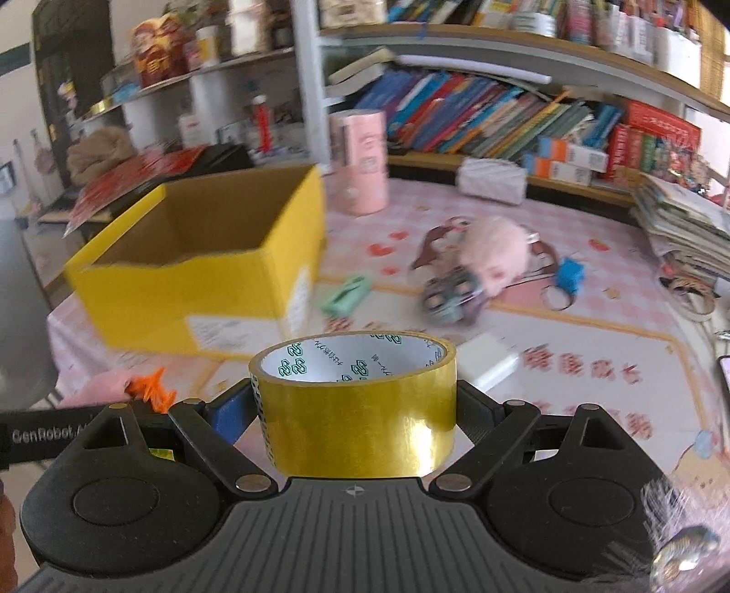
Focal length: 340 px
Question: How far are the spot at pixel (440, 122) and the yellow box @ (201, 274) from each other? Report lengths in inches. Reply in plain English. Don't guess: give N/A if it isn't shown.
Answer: Estimated: 24.1 in.

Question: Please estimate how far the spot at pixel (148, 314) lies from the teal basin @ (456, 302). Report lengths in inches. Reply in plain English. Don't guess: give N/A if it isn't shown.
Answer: N/A

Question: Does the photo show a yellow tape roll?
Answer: Yes

